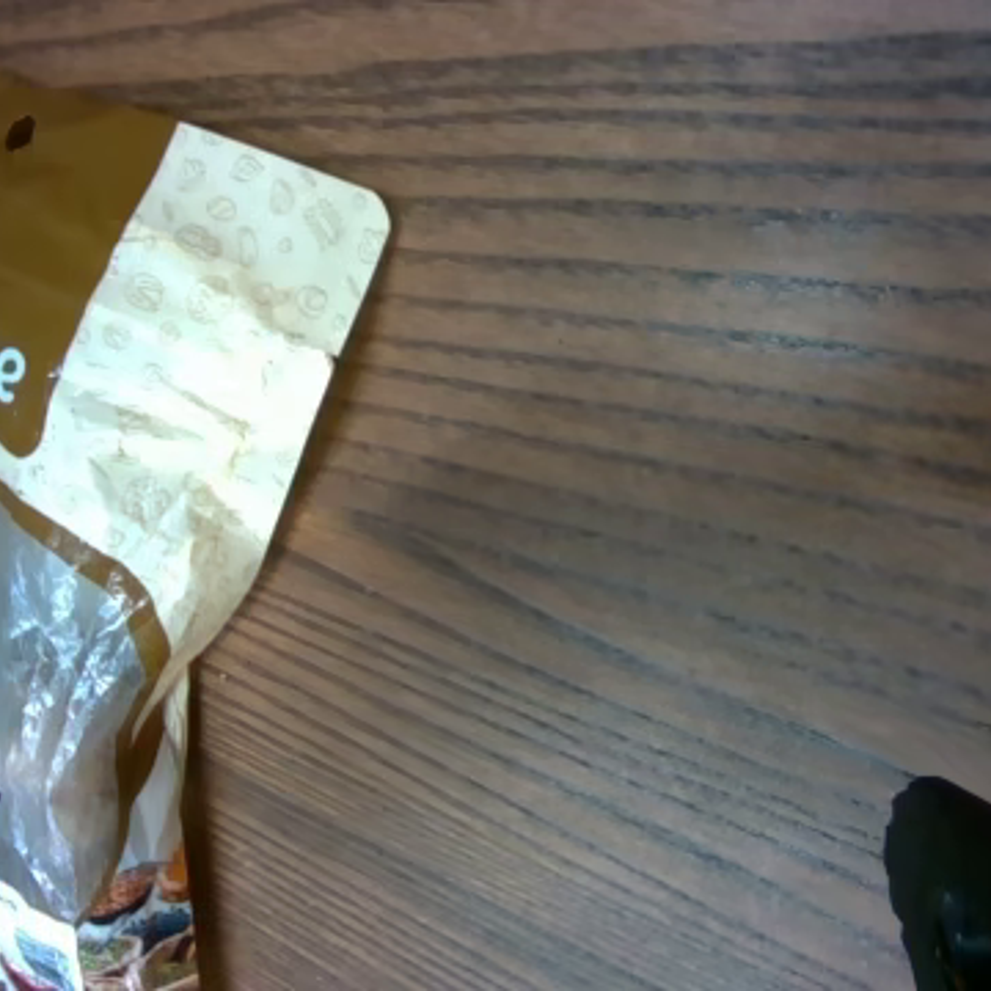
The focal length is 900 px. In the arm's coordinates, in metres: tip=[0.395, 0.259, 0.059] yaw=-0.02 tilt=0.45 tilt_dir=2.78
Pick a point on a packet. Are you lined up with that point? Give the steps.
Packet: pixel (75, 276)
Where the gripper would land: (623, 602)
Error right in the picture ≈ -0.094 m
Error up in the picture ≈ 0.052 m
Picture right, in the arm's axes = (cos(yaw), sin(yaw)) = (cos(-0.02), sin(-0.02)) = (1.000, -0.020)
Picture up, in the arm's axes = (-sin(yaw), cos(yaw)) = (0.020, 1.000)
Move = error right × picture right + error up × picture up = -0.094 × (1.000, -0.020) + 0.052 × (0.020, 1.000) = (-0.093, 0.054) m
Target = tip + move = (0.395, 0.259) + (-0.093, 0.054) = (0.302, 0.313) m
Distance to move = √((-0.093)² + 0.054²) = 0.108 m
Lined up (within 0.02 m)? 0.108 ≥ 0.02, so no
